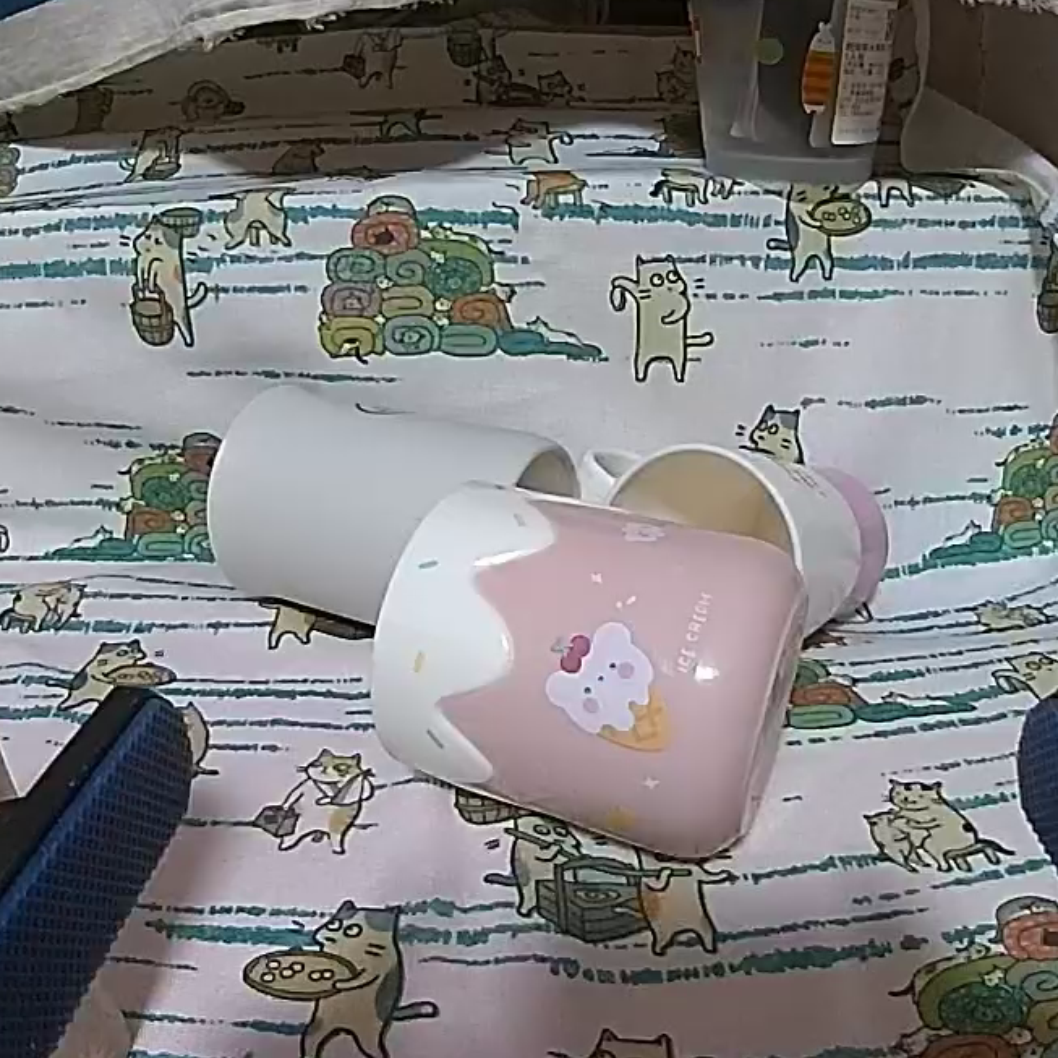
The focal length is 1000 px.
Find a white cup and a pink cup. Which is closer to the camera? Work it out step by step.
White cup: pixel (298, 447), depth ≈ 32.8 cm
Pink cup: pixel (595, 668), depth ≈ 21.6 cm
Depths: 21.6 < 32.8
Closer: pink cup
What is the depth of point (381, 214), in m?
0.374
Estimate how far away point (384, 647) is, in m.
0.231
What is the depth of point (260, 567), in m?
0.333
